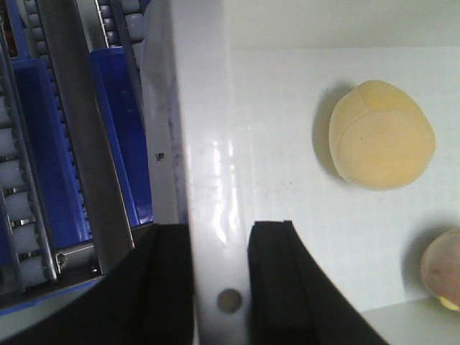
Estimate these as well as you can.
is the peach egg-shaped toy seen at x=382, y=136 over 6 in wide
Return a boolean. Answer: False
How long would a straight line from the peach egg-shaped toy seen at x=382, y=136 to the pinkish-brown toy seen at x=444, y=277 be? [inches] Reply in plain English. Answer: Roughly 5.4 in.
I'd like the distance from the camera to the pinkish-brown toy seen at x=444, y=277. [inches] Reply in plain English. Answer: It's about 12.2 in away.
